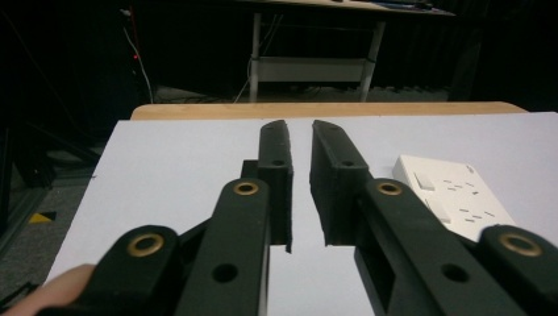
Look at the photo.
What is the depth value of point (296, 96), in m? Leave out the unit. 2.23
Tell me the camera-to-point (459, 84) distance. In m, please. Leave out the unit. 1.52
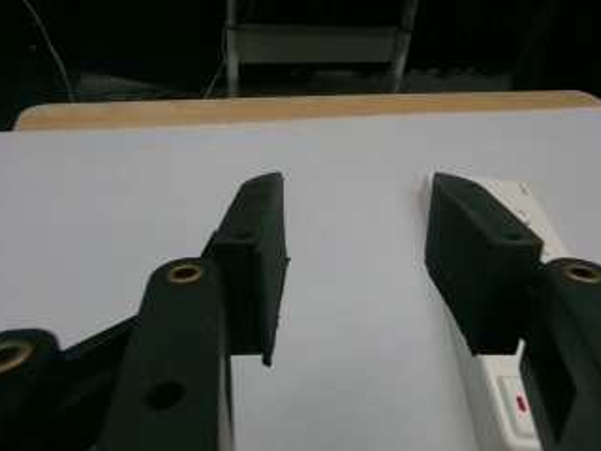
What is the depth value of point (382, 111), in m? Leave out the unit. 0.51
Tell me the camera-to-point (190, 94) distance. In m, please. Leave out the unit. 1.97
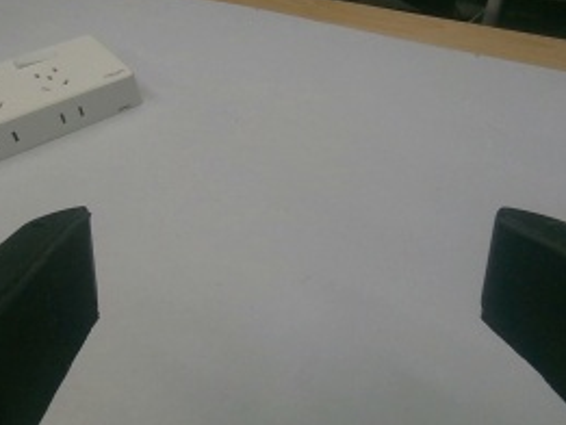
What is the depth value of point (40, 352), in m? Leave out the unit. 0.07
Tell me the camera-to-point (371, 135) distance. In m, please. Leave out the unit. 0.30
